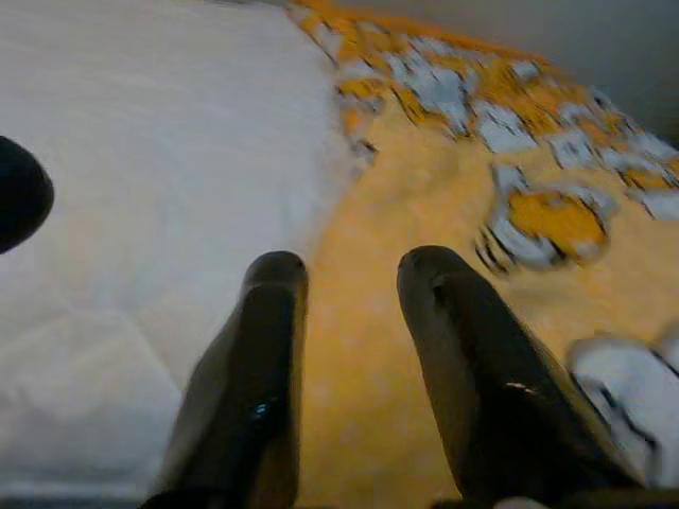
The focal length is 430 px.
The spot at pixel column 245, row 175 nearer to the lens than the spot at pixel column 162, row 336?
no
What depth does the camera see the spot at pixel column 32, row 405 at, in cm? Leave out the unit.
24.9
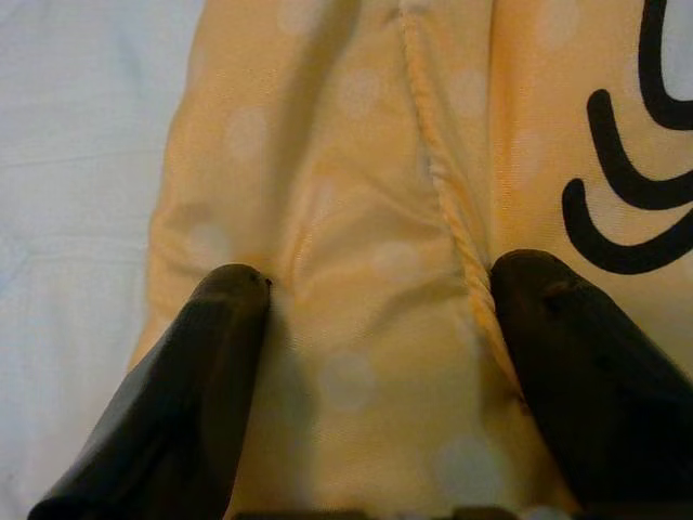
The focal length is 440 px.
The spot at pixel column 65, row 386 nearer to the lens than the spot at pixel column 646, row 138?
no
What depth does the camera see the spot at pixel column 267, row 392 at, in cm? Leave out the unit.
9.1
